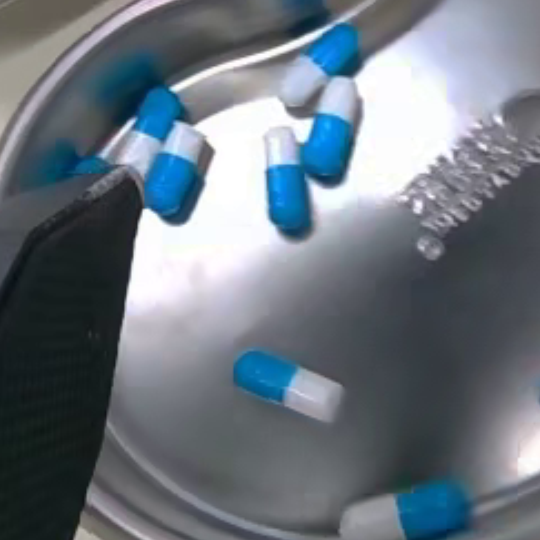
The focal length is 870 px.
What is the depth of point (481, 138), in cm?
17.2
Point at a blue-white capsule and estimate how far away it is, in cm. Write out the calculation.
Position in the image: (412, 516)
Edges: (340, 536), (467, 501)
Apparent span = sqrt((467 - 340)^2 + (536 - 501)^2) = 132 px
True span: about 2.1 cm
Depth = focal length * true span / apparent span = 870 * 2.1 / 132 = 13.8 cm
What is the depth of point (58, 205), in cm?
8.2
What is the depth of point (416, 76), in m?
0.176
